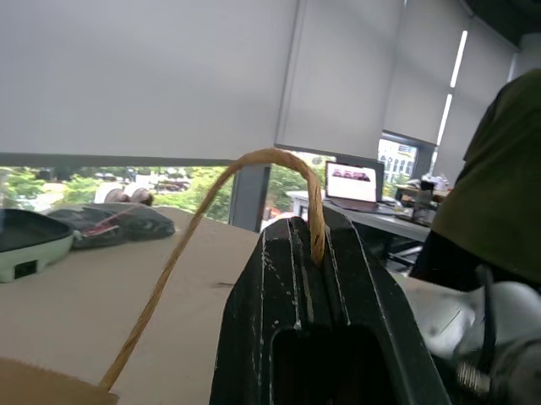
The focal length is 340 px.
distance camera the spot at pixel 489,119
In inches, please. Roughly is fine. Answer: Roughly 38 inches from the viewpoint.
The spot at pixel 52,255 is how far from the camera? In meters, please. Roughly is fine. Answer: The depth is 0.45 meters.
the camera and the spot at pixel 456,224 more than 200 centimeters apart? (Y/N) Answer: N
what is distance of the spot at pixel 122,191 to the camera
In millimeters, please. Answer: I'd estimate 1092 millimeters.
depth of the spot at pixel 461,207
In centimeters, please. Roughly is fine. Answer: Roughly 96 centimeters.
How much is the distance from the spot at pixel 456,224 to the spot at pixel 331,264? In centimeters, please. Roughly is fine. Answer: It comes to 104 centimeters.
